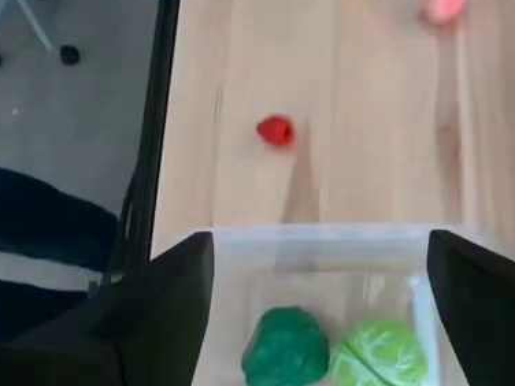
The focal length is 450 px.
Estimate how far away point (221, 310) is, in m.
0.312
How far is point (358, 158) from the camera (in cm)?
30.8
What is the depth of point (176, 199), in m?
0.345
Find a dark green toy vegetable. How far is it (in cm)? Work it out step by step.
Location: (285, 359)
Opposite edges: (241, 362), (325, 336)
Size in pixels = sqrt((325 - 241)**2 + (362 - 336)**2) = 88 px
Physical size ~ 5.1 cm
Distance from the camera = focal length * physical size / size in pixels = 450 * 5.1 / 88 = 26.1 cm
